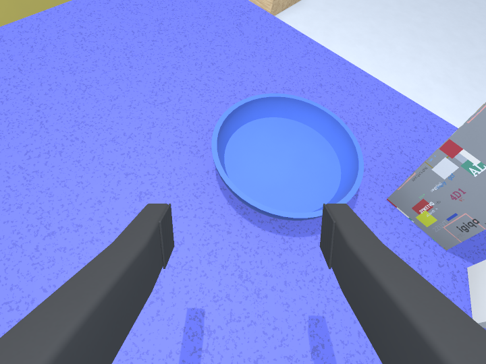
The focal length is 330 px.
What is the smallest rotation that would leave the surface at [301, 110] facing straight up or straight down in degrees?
About 68 degrees.

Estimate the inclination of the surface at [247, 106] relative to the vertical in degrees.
About 16 degrees.

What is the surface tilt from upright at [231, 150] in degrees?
About 90 degrees.

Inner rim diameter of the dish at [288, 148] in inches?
About 3.9 in.

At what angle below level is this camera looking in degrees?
About 57 degrees.

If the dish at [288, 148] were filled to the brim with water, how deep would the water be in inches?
About 0.6 in.

